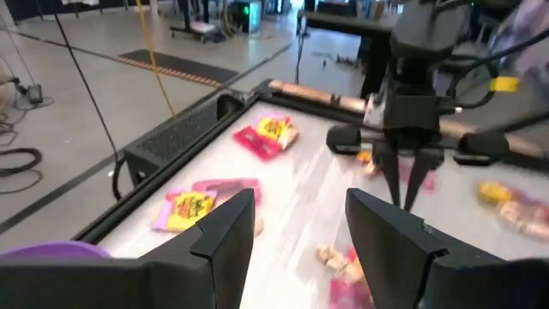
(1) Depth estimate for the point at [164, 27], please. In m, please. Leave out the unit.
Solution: 4.69
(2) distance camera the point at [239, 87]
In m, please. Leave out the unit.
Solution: 2.99
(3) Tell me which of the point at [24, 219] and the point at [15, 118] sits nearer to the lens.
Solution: point at [24, 219]
